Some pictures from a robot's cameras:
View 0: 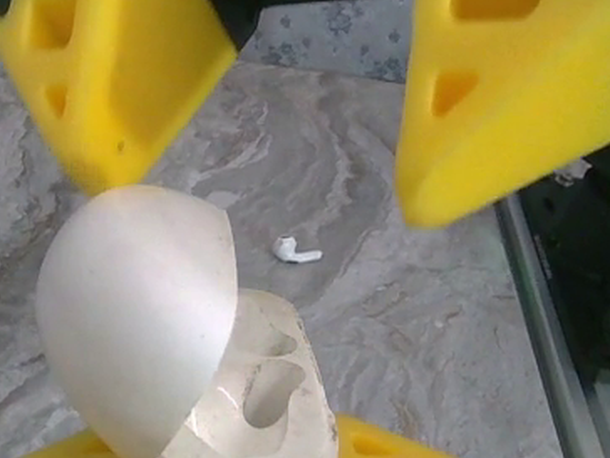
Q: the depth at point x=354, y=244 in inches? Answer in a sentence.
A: Seen from the camera, point x=354, y=244 lies at a depth of 18.0 in.
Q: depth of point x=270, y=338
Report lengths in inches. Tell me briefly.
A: Point x=270, y=338 sits 2.7 in from the camera.
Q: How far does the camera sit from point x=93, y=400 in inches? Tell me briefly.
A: Looking through the camera, point x=93, y=400 is about 2.4 in away.
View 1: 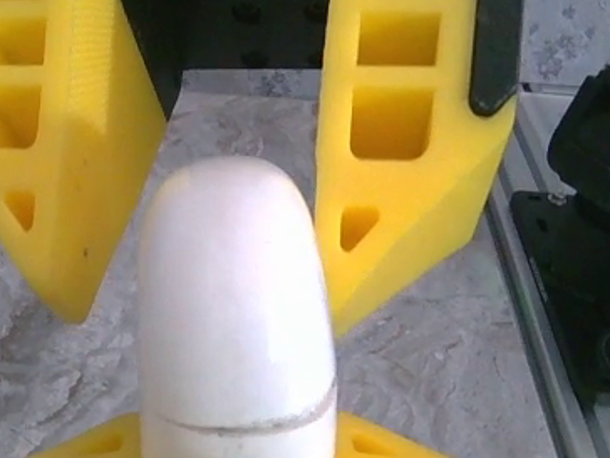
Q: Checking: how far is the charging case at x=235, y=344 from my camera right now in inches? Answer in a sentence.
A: The depth at the charging case at x=235, y=344 is 2.4 in.
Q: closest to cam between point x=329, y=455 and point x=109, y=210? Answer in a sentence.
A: Checking point x=329, y=455 against point x=109, y=210, the one with less depth is point x=329, y=455.
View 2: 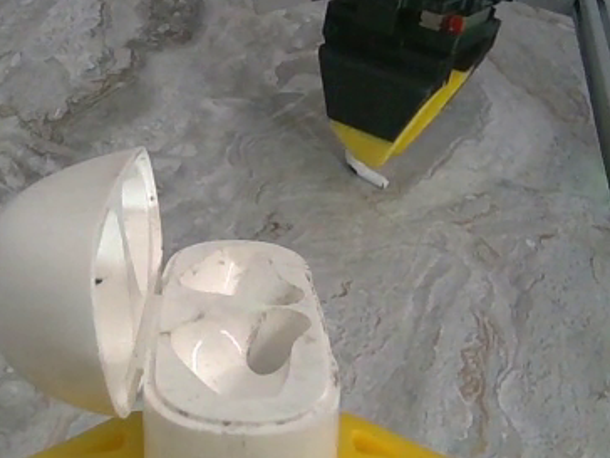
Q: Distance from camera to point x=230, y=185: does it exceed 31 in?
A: no
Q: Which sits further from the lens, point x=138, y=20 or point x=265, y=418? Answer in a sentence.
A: Of the two, point x=265, y=418 and point x=138, y=20, the farther is point x=138, y=20.
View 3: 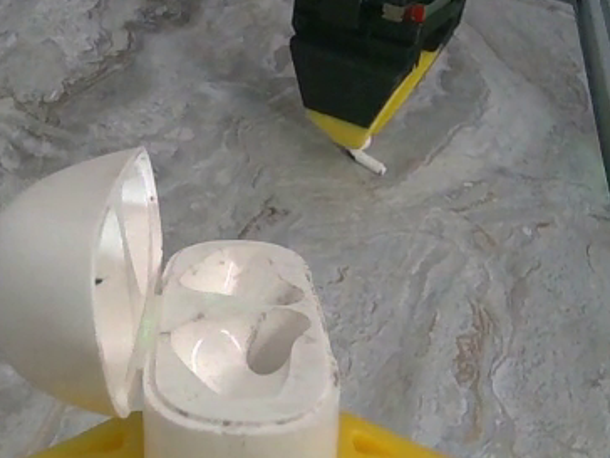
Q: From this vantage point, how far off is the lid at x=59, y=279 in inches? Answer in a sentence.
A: The distance between the camera and the lid at x=59, y=279 comes out to 2.2 in.
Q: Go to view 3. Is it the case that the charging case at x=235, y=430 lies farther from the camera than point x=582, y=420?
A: no
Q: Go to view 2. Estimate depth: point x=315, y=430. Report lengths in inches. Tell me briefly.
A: Point x=315, y=430 lies at roughly 2.5 in from the camera.
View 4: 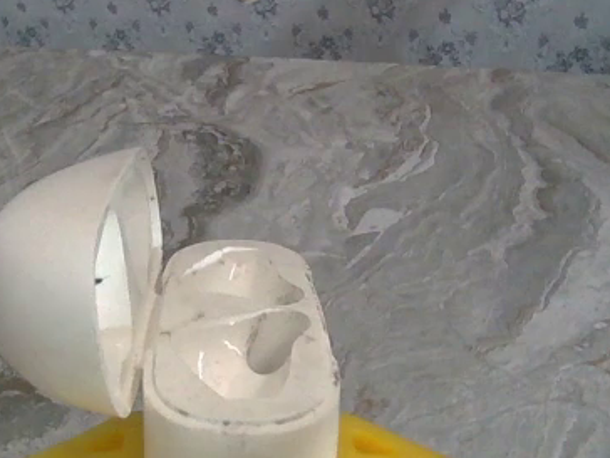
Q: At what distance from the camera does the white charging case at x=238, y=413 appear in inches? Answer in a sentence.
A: The camera is separated from the white charging case at x=238, y=413 by 2.4 in.
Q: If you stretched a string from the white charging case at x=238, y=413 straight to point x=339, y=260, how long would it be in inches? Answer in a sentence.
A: The distance from the white charging case at x=238, y=413 to point x=339, y=260 is 12.3 in.
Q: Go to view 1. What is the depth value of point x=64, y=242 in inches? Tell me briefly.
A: Looking through the camera, point x=64, y=242 is about 3.7 in away.
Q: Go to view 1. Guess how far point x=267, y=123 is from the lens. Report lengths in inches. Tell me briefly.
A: The z-distance from the camera to point x=267, y=123 is 24.5 in.
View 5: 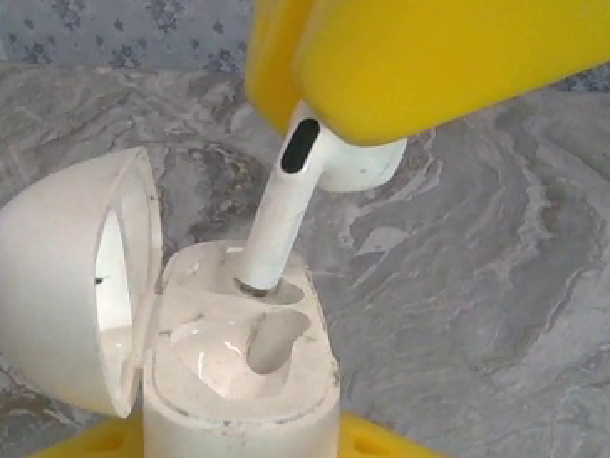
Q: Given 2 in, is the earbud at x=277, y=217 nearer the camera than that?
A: no
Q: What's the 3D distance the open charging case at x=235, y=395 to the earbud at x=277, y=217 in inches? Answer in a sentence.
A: The distance separating the open charging case at x=235, y=395 and the earbud at x=277, y=217 is roughly 1.0 in.
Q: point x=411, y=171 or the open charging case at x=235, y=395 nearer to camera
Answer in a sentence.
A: Between point x=411, y=171 and the open charging case at x=235, y=395, the one more in the foreground is the open charging case at x=235, y=395.
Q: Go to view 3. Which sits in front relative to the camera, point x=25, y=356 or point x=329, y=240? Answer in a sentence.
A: In the comparison between point x=25, y=356 and point x=329, y=240, the closer to the camera is point x=25, y=356.
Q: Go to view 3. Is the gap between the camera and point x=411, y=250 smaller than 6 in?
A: no
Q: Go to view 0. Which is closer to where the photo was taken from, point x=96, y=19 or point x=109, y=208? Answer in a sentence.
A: Weighing point x=96, y=19 against point x=109, y=208 for camera distance, the nearer is point x=109, y=208.
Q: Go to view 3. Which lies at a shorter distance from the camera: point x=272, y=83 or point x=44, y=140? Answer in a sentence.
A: Between point x=272, y=83 and point x=44, y=140, the one that comes first in depth is point x=44, y=140.
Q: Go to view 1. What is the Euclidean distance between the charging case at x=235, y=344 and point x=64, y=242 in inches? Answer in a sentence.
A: The distance of the charging case at x=235, y=344 from point x=64, y=242 is about 1.8 in.
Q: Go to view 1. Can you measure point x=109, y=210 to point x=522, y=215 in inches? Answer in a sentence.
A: The segment joining point x=109, y=210 and point x=522, y=215 has a length of 18.1 in.
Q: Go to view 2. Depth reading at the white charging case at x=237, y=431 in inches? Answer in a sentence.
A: The distance between the camera and the white charging case at x=237, y=431 comes out to 2.3 in.
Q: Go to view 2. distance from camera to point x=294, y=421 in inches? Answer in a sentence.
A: Relative to the camera, point x=294, y=421 sits at a depth of 2.4 in.
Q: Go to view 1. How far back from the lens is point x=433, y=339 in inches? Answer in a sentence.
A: As far as I can tell, point x=433, y=339 is 17.1 in from the camera.
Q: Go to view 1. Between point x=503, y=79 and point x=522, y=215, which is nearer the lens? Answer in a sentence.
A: Measured from the camera, the closer of point x=522, y=215 and point x=503, y=79 is point x=503, y=79.
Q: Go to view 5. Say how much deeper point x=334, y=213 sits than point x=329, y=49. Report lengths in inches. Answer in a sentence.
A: The additional distance from the camera to point x=334, y=213, beyond point x=329, y=49, is 13.8 in.
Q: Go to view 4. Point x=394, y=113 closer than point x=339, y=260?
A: no
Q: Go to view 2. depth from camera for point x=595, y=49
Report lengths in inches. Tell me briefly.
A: The depth at point x=595, y=49 is 22.5 in.
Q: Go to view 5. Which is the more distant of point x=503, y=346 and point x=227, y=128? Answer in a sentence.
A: Comparing how far point x=503, y=346 and point x=227, y=128 are from the camera, the farther is point x=227, y=128.
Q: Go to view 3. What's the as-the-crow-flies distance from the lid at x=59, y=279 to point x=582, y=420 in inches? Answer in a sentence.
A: The segment joining the lid at x=59, y=279 and point x=582, y=420 has a length of 11.5 in.
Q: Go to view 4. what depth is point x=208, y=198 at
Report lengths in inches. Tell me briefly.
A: From the lens, point x=208, y=198 is about 16.7 in away.
